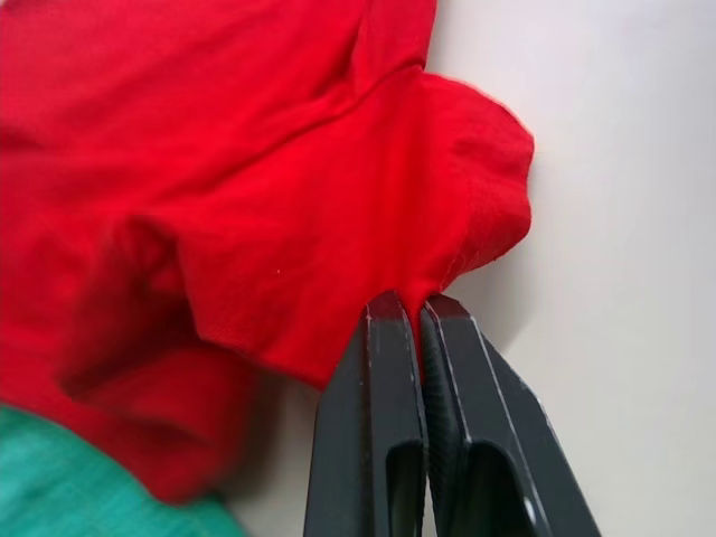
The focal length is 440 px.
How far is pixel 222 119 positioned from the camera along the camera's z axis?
18.6 centimetres

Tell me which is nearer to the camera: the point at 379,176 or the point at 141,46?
the point at 379,176

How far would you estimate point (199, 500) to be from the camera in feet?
0.37

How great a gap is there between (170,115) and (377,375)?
173 millimetres

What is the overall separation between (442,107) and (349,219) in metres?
0.05

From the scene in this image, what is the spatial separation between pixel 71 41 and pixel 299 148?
14.6 centimetres

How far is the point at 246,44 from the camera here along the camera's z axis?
0.664 feet

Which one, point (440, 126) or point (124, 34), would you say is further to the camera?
point (124, 34)

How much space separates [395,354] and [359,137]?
0.11 m

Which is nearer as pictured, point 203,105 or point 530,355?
point 530,355

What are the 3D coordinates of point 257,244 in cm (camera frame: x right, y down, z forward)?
(-2.6, -0.6, 11.4)

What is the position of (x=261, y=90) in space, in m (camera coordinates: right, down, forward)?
(-0.042, -0.077, 0.189)

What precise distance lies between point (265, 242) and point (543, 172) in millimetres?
103

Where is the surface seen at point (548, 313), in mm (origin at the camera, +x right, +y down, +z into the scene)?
(57, 14, 132)

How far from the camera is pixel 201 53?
0.20 m

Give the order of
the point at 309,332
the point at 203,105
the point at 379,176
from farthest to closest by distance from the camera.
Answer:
the point at 203,105, the point at 379,176, the point at 309,332

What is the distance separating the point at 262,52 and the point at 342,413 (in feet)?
0.61

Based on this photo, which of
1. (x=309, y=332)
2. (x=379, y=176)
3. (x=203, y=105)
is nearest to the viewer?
(x=309, y=332)

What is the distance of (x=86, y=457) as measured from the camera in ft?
0.39

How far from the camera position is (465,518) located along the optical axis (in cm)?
6.2

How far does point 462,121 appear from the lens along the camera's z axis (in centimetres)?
13.6

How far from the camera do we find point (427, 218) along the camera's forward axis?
0.10m

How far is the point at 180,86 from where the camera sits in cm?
19.9
